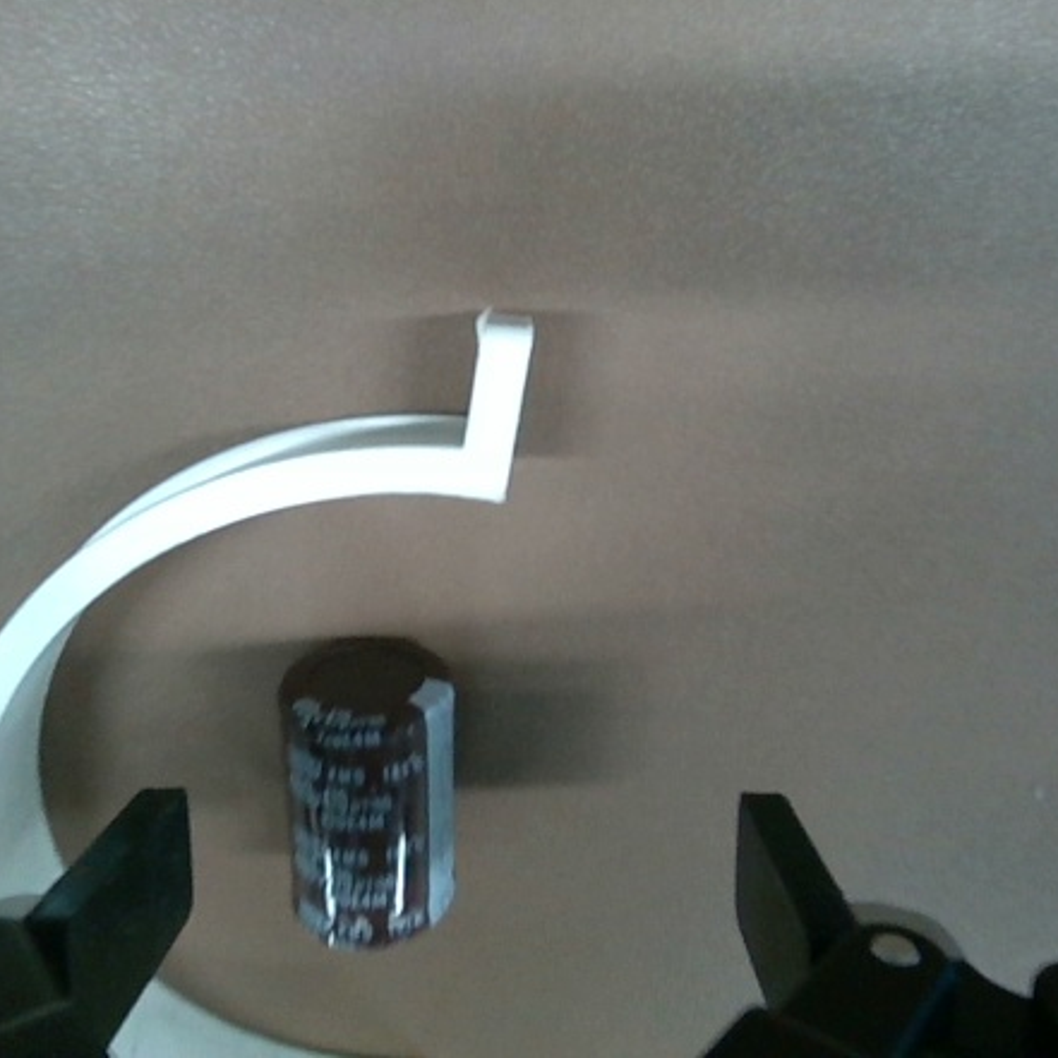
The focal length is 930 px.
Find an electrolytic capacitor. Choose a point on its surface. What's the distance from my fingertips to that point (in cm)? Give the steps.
Where the fingertips would meet: at (462, 844), depth ≈ 16.4 cm
Electrolytic capacitor: at (365, 797), depth ≈ 15.1 cm
Forward = object depth − fingertip depth = 15.1 − 16.4 = -1.3 cm
Right of the fingertips ≈ -1.5 cm
Down from the fingertips ≈ -1.3 cm
Distance = √(forward² + right² + down²) = √((-1.3)² + (-1.5)² + (-1.3)²) = 2.4 cm
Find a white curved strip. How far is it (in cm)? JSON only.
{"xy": [109, 567], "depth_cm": 13.9}
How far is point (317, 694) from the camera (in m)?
0.154
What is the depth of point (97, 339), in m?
0.152
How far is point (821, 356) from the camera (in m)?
0.158
